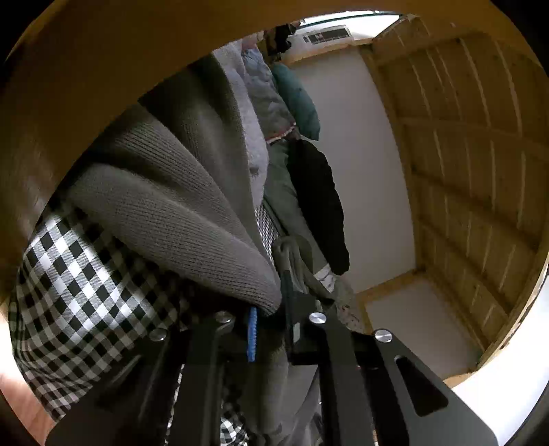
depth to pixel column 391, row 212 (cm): 146.0
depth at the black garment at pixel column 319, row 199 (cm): 64.3
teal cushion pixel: column 299, row 100
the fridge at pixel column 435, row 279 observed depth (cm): No fridge in this image
